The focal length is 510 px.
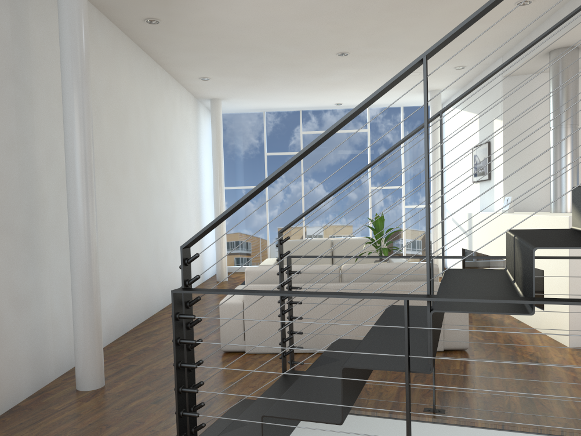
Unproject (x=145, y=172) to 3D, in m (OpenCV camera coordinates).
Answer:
(-1.30, -0.41, 4.63)

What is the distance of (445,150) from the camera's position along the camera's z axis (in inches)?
294

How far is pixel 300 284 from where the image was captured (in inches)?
130

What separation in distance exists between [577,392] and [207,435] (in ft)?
5.91

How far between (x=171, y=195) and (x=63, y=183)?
2310 mm

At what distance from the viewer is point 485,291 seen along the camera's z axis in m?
1.60

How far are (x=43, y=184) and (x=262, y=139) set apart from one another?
16.8 ft

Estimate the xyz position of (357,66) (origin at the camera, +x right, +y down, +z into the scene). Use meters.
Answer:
(0.70, -1.58, 5.43)

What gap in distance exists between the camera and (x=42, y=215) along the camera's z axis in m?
2.86

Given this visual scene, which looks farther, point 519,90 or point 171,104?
point 171,104

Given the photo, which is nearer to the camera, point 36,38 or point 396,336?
point 396,336

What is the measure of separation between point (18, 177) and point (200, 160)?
4240 millimetres

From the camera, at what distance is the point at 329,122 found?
25.4 feet

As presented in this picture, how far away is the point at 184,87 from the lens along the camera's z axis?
20.0ft

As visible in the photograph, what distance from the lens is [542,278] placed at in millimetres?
3668

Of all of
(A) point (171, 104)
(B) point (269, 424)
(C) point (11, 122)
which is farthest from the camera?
(A) point (171, 104)

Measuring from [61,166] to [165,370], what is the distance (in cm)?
137

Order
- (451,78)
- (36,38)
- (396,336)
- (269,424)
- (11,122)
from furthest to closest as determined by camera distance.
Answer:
1. (451,78)
2. (36,38)
3. (11,122)
4. (396,336)
5. (269,424)

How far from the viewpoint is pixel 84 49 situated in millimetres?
2727

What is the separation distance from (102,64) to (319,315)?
2.38 meters

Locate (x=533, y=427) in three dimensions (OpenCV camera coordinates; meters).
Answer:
(1.02, 0.88, 2.13)

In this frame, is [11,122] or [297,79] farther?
[297,79]

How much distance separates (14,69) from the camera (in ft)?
8.71
